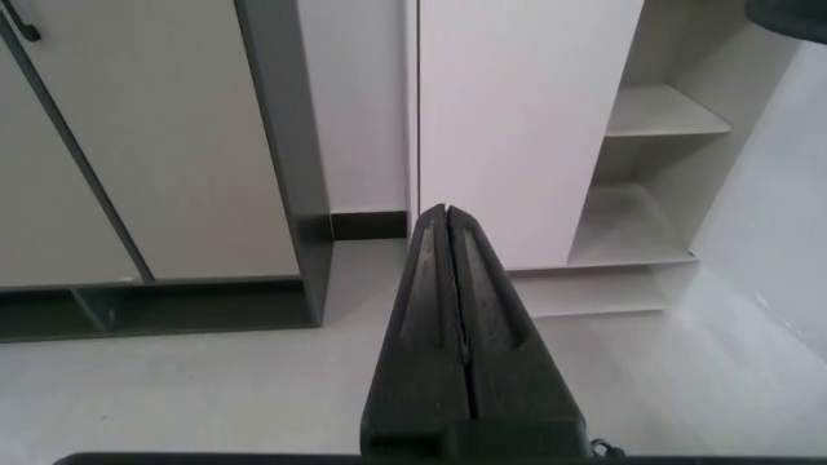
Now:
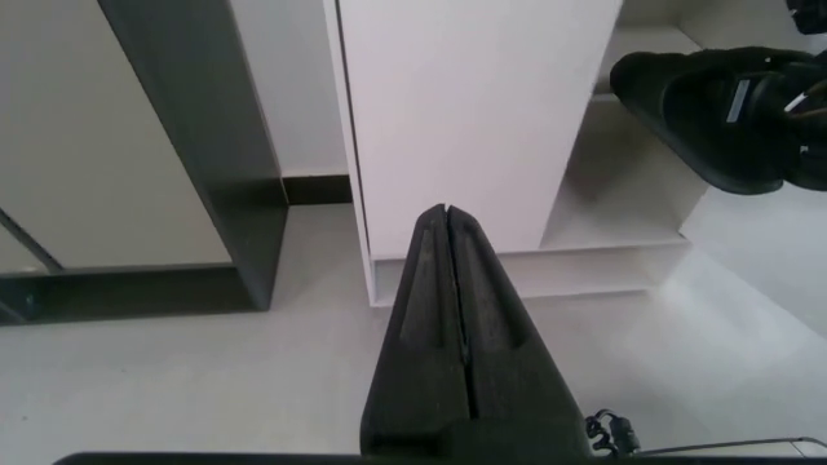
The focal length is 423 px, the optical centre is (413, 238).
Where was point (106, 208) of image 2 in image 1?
[205, 222]
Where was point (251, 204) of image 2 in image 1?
[313, 230]
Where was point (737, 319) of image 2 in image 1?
[750, 335]
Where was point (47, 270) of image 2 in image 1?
[141, 280]
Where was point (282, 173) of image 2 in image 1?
[331, 210]
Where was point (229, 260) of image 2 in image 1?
[297, 272]
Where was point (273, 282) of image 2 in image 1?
[325, 303]
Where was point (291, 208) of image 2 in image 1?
[336, 243]
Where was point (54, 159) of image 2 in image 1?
[177, 177]
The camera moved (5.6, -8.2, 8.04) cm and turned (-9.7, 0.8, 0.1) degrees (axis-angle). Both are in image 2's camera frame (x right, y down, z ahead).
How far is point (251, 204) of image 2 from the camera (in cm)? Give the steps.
In image 1: (313, 230)
Lens distortion: small
Corrected for the turn = (313, 230) rotated by (9.7, -0.8, -0.1) degrees = (305, 157)
Parallax in x = 305 - 251 = 54 px
Pixels from centre = 305 - 413 = -108 px
Depth = (focal length * move right - pixels from centre * move ahead) / parallax = (423 * 5.6 - (-108) * 8.04) / 54 = (2368.8 - (-868.32)) / 54 = 3237.12 / 54 = 59.9 cm
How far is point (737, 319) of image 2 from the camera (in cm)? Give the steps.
In image 1: (750, 335)
Lens distortion: small
Corrected for the turn = (750, 335) rotated by (9.7, -0.8, -0.1) degrees = (733, 261)
Parallax in y = 261 - 319 = -58 px
Pixels from centre = 261 - 238 = 23 px
Depth = (focal length * move down - pixels from centre * move ahead) / parallax = (423 * (-8.2) - 23 * 8.04) / (-58) = (-3468.6 - 184.92) / (-58) = -3653.52 / (-58) = 63.0 cm
